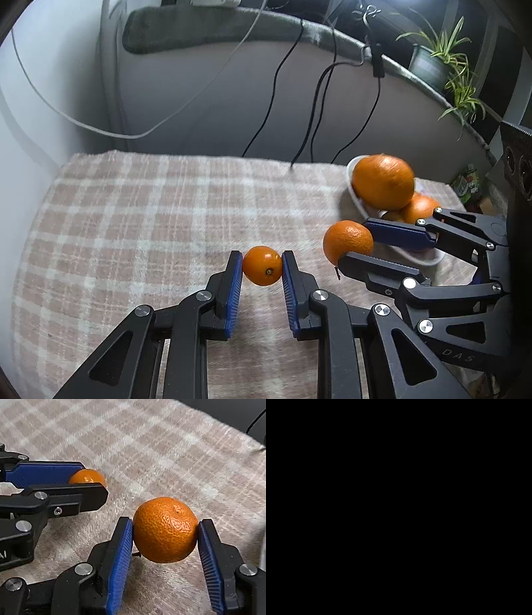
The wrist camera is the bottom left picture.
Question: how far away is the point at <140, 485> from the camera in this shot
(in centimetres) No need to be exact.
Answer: about 20 cm

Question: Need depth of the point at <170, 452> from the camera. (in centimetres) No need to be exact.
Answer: about 21 cm

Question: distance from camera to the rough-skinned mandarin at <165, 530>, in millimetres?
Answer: about 114 mm

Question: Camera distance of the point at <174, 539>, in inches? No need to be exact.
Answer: about 4 in

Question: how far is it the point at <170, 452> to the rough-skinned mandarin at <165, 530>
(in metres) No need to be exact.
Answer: about 0.12 m

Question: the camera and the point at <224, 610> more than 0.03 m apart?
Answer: yes

